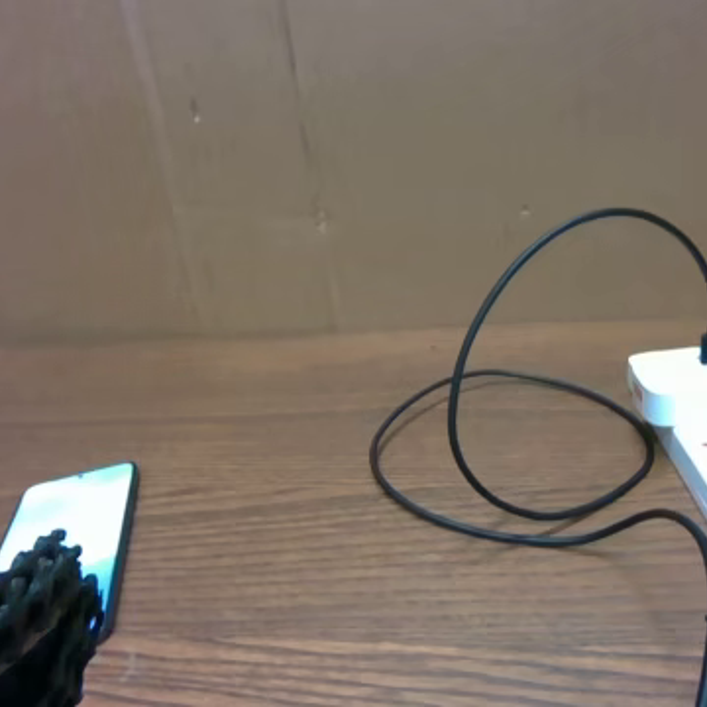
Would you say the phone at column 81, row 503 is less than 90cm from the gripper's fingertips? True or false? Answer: True
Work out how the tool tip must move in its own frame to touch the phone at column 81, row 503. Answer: Left 22.2cm; down 19.2cm; forward 26.1cm
